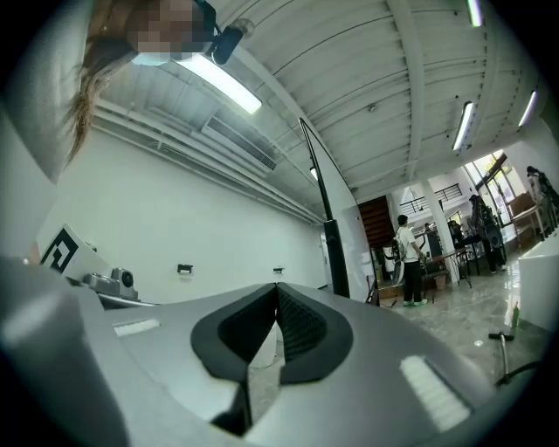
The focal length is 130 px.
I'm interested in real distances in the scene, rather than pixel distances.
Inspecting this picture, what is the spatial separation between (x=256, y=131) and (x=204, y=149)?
728mm

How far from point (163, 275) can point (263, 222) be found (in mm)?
1871

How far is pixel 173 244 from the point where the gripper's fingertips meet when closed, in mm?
1715

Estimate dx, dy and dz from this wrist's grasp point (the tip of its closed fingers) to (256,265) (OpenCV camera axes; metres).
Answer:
(-0.352, 0.697, 2.016)

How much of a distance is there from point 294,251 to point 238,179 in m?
2.045

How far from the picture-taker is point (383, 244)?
3.685 m

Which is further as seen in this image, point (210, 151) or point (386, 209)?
point (386, 209)

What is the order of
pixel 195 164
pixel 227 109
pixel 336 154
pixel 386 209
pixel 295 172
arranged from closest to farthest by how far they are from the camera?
pixel 227 109 < pixel 195 164 < pixel 336 154 < pixel 295 172 < pixel 386 209

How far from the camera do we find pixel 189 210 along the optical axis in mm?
1576

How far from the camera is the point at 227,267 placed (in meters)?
1.738

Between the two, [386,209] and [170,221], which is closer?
[170,221]

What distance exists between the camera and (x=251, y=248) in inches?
85.40

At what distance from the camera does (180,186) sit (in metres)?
1.550

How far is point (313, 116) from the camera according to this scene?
55.07 inches

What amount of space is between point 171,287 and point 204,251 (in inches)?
23.39

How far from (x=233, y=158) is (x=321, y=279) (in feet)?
12.823

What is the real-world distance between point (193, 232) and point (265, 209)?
1539mm

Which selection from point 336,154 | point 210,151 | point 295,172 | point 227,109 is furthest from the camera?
point 295,172

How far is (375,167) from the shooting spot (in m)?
2.279

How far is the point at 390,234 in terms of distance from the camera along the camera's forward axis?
3.517 meters

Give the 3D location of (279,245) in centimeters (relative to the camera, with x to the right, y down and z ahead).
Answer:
(2.7, 51.9, 273.5)

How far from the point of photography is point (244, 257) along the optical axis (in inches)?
79.18

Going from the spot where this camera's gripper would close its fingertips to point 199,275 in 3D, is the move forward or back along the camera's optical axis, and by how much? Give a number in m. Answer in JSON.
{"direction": "forward", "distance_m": 1.306}

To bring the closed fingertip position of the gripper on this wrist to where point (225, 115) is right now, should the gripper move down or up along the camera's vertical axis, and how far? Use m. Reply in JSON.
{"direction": "up", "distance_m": 1.355}

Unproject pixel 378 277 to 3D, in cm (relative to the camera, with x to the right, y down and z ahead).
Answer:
(258.3, 143.9, 273.7)

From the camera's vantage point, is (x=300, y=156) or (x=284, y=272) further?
(x=284, y=272)

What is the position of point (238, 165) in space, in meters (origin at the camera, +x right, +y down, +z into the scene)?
(-0.591, -0.849, 1.872)
